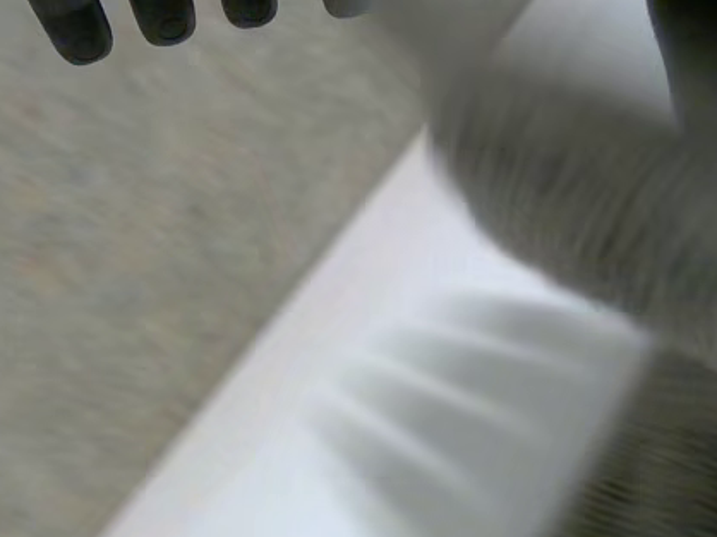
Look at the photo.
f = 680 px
Q: What's the depth to the point at (x=28, y=253)? In centimeters, please. Tell me briefly.
A: Relative to the camera, the point at (x=28, y=253) sits at a depth of 47.2 cm.
Q: Report the depth value at the point at (x=120, y=532). In centimeters, please. Tell me briefly.
A: From where the picture was taken, the point at (x=120, y=532) is about 46.9 cm away.
Q: What's the distance to the point at (x=67, y=479) from the camera position? In centimeters, please. Tell me briefly.
A: The camera is separated from the point at (x=67, y=479) by 48.8 cm.
Q: Work out how far the point at (x=393, y=115) is from the camera's viewpoint. In centimeters, please. Tell me briefly.
A: Measured from the camera, the point at (x=393, y=115) is 56.2 cm away.
Q: camera to the point at (x=0, y=453) distance pls
In centimeters, please. Tell me briefly.
A: The distance from the camera to the point at (x=0, y=453) is 47.3 cm.
Q: Range to the point at (x=247, y=254)? In centimeters, please. Tell me briefly.
A: The point at (x=247, y=254) is at a depth of 52.5 cm.
